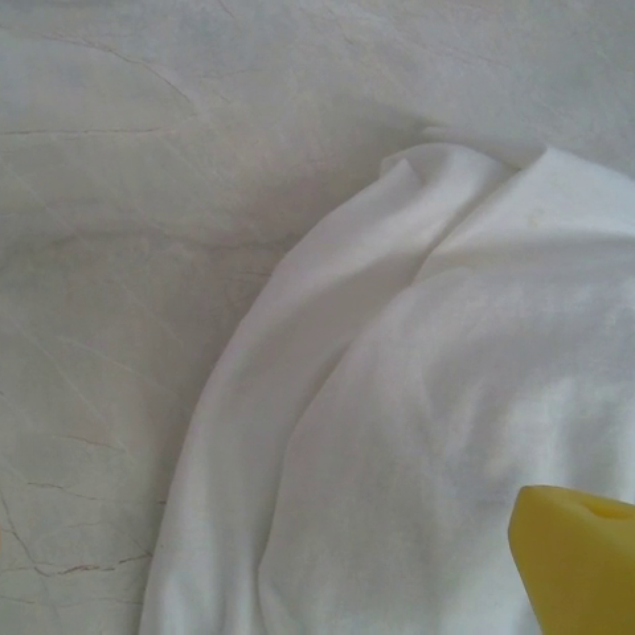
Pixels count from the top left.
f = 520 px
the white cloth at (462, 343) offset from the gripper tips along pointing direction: 0.067 m
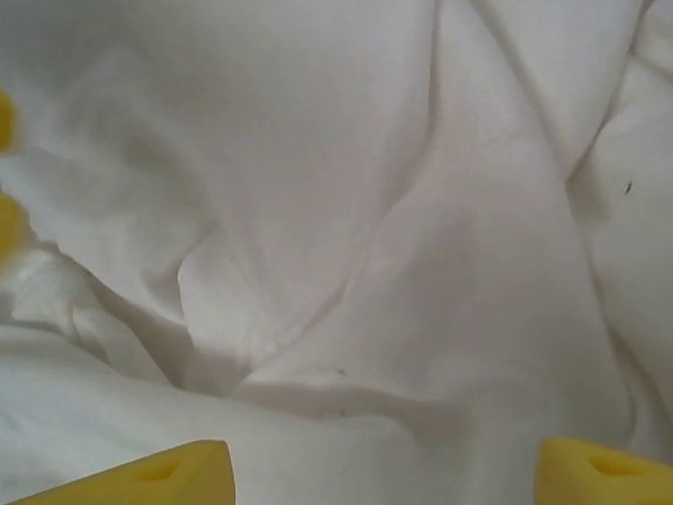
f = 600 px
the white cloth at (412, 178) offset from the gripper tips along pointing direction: 0.091 m
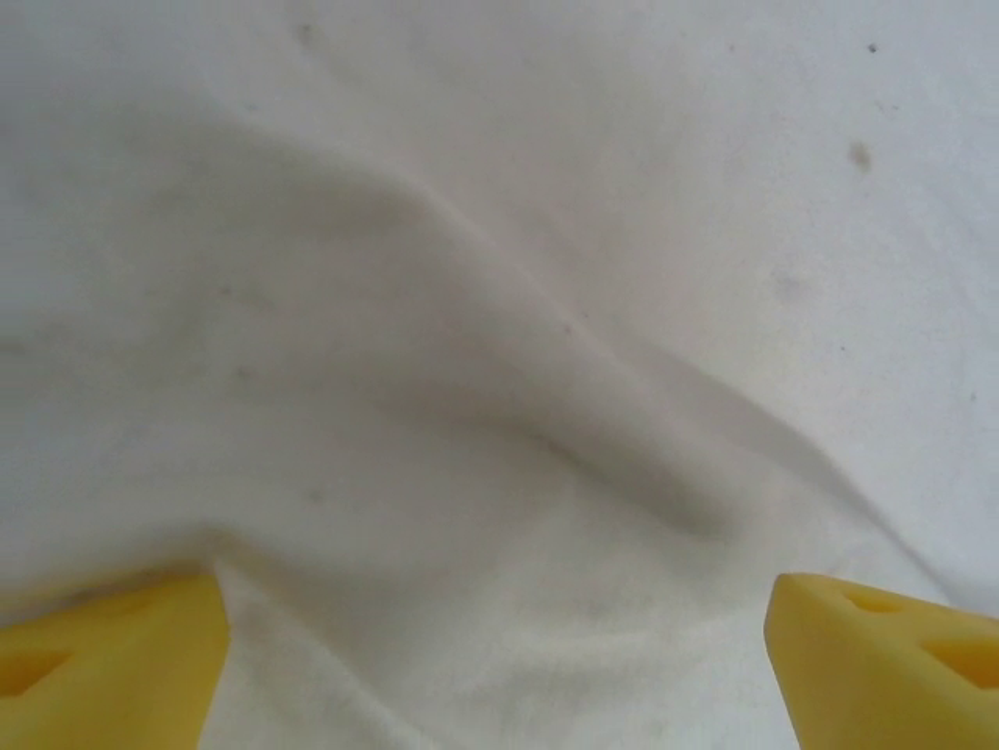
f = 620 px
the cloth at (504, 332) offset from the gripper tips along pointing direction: 0.041 m
